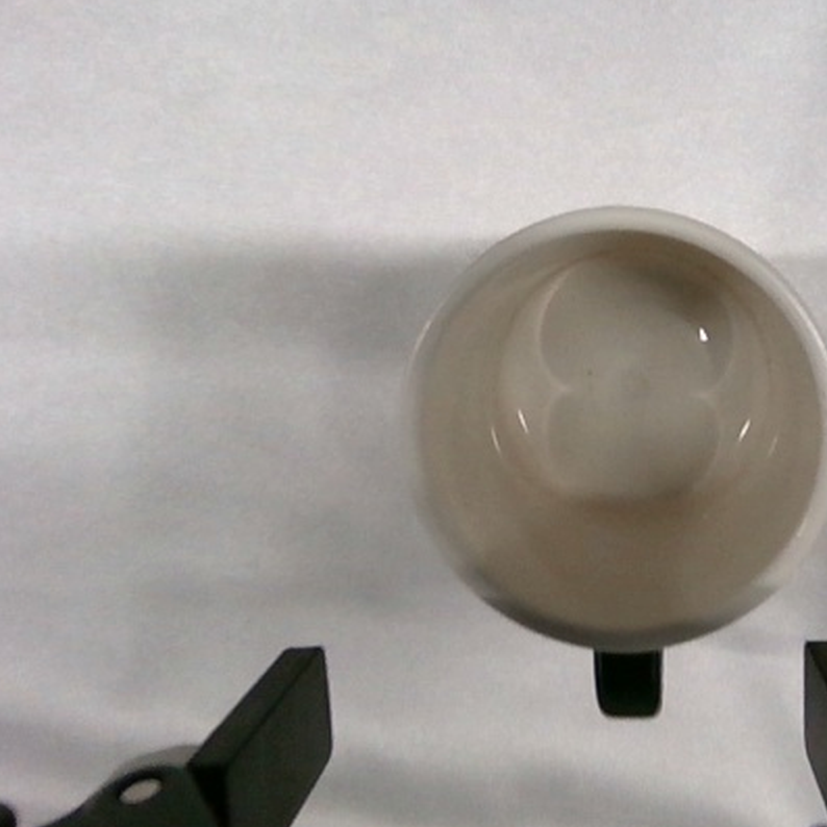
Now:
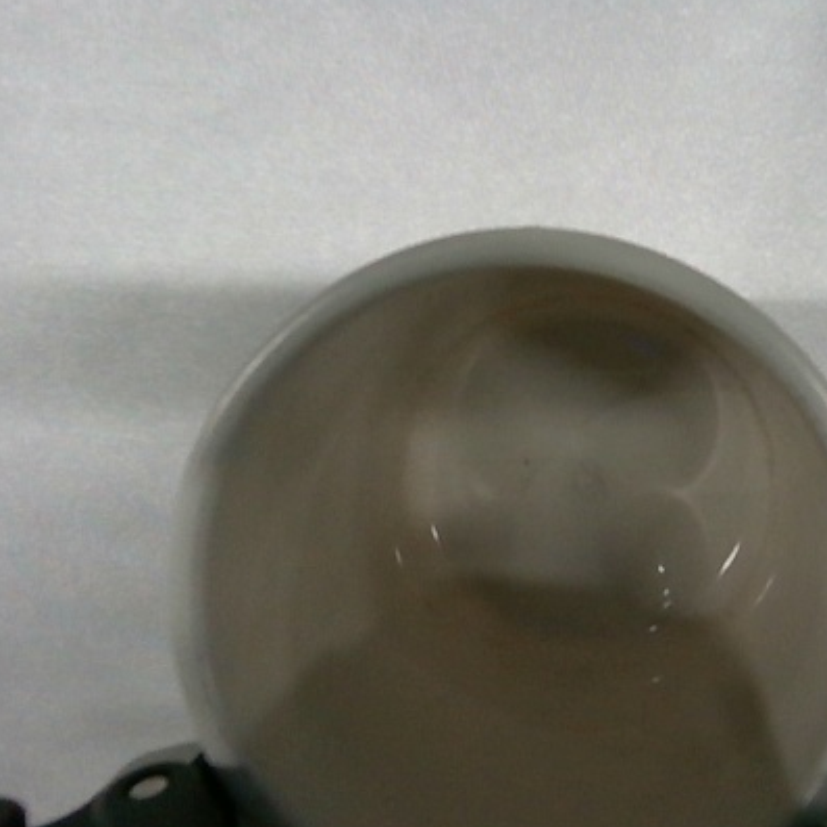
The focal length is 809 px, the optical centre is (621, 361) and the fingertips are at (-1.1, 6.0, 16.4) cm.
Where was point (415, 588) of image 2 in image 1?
[515, 465]
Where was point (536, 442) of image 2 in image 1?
[597, 358]
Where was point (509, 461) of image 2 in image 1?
[577, 372]
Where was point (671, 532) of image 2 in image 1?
[694, 422]
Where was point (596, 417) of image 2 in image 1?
[643, 339]
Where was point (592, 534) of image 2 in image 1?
[637, 425]
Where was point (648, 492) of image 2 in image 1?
[678, 394]
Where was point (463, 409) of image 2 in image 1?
[543, 333]
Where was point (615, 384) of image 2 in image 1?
[657, 313]
